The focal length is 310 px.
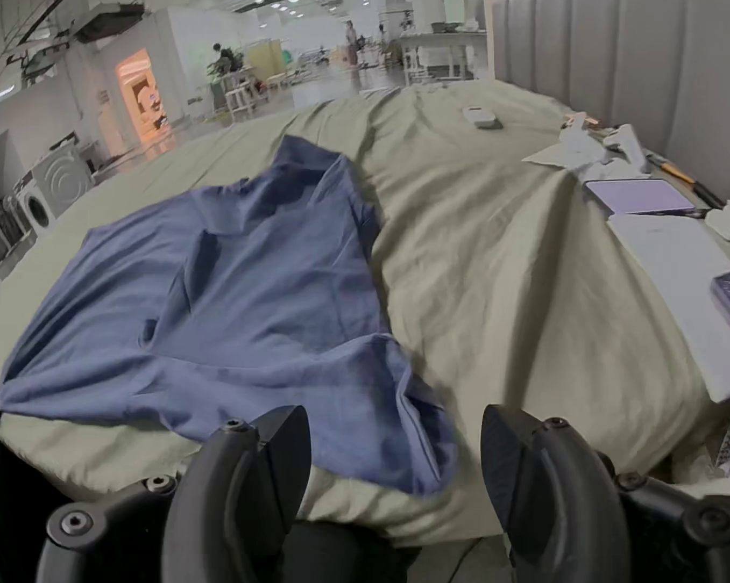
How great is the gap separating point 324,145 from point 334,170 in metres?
0.20

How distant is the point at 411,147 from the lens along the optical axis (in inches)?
17.30

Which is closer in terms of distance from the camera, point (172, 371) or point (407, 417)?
point (407, 417)

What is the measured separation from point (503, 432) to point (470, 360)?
0.311 feet

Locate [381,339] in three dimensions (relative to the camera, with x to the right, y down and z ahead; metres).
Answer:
(0.010, 0.029, 0.183)

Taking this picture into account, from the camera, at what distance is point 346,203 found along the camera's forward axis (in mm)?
296

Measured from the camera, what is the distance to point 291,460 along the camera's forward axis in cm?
9.0

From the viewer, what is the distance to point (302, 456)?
0.324 feet

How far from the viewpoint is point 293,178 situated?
378 millimetres

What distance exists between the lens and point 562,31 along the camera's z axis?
430 mm

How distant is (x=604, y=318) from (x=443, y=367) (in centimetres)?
12.8

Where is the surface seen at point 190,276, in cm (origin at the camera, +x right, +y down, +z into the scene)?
(-16.7, -1.3, 26.2)

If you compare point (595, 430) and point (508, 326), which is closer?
point (595, 430)

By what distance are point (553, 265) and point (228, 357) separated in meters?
0.27

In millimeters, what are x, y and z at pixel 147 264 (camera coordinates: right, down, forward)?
(-279, -31, 328)

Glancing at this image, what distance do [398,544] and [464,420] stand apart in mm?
84

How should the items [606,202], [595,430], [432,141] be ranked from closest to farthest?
[595,430], [606,202], [432,141]

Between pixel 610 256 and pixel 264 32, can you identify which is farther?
pixel 264 32

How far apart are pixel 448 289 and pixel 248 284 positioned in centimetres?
16.4

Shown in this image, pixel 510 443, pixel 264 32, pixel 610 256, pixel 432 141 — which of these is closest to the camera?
pixel 510 443

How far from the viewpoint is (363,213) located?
0.28m

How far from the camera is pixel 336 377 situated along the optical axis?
171 mm

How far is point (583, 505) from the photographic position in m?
0.04
